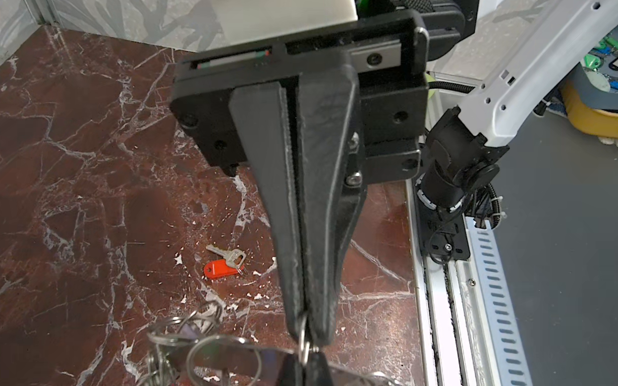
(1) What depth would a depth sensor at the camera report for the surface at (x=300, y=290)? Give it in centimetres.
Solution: approx. 10.1 centimetres
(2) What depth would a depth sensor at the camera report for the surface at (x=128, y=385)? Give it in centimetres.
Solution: approx. 35.6 centimetres
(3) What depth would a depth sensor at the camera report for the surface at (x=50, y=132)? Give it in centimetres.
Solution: approx. 51.2 centimetres
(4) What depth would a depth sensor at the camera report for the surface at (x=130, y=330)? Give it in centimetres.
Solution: approx. 38.4 centimetres
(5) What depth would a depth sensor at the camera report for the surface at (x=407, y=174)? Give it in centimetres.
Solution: approx. 16.2 centimetres
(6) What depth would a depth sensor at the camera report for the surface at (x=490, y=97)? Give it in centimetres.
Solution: approx. 38.0 centimetres
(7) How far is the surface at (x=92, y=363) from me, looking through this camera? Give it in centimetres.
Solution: approx. 36.2 centimetres
